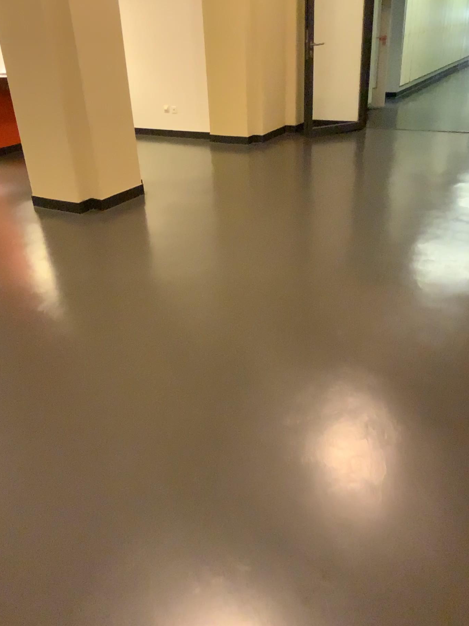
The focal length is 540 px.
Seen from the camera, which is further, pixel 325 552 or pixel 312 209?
pixel 312 209

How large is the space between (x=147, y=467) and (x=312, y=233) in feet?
8.02

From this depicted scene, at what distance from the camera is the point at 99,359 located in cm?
259

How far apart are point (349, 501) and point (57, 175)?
3767 millimetres

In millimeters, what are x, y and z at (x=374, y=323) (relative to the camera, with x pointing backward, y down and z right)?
(-2760, 51, 713)

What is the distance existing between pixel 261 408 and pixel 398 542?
0.75m

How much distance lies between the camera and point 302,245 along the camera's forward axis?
372 centimetres

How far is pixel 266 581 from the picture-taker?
154 cm

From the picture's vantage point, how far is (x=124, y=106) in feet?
15.1

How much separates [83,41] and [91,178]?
3.36ft

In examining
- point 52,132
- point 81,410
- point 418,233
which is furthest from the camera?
point 52,132

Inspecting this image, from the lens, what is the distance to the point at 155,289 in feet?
10.6

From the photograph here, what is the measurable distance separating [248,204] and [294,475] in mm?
3070

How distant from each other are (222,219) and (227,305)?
141 cm

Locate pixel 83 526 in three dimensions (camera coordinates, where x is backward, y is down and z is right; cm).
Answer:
(-173, 68, -48)

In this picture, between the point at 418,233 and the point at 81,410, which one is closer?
the point at 81,410

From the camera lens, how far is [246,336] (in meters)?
2.72

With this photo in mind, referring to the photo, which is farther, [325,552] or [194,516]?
[194,516]

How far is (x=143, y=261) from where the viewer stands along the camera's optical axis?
361cm

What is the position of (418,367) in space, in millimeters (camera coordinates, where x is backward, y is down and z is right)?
(-2403, 238, 813)

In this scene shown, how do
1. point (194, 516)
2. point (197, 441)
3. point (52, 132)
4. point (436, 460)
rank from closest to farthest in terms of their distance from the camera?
point (194, 516) < point (436, 460) < point (197, 441) < point (52, 132)

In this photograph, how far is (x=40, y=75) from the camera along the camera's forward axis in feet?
13.6

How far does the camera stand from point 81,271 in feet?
11.5
